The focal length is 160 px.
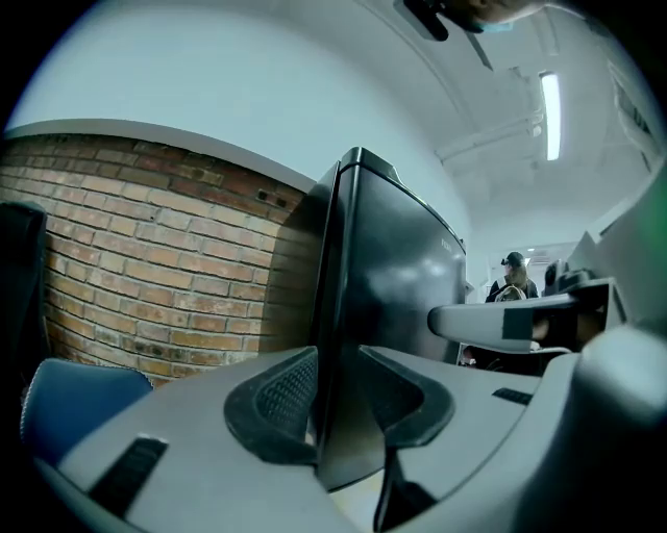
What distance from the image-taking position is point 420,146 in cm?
114.9

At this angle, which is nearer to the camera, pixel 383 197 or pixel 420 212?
pixel 383 197

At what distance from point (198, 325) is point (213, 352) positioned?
0.10 m

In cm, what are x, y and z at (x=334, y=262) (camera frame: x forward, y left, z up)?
(13.7, 0.3, 0.3)

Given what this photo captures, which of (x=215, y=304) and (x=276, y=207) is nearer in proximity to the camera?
(x=215, y=304)

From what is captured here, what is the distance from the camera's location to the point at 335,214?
0.15 m

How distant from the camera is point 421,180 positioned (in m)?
1.05

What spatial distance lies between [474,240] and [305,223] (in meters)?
3.27

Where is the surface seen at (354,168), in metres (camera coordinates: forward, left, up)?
(0.144, -0.018, 0.101)

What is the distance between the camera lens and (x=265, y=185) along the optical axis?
519mm

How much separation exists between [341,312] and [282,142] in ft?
1.98

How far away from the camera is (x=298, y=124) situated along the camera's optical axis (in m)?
0.48

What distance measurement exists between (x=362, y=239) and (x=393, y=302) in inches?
2.55

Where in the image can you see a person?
[511,276]

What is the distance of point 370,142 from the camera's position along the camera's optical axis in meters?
0.72

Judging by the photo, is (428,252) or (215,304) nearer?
(428,252)

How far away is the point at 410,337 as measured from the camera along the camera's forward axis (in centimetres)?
14.7

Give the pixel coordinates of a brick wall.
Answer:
(137, 261)

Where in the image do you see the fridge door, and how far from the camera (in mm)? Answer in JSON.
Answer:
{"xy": [349, 261], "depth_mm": 130}

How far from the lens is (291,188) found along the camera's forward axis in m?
0.58
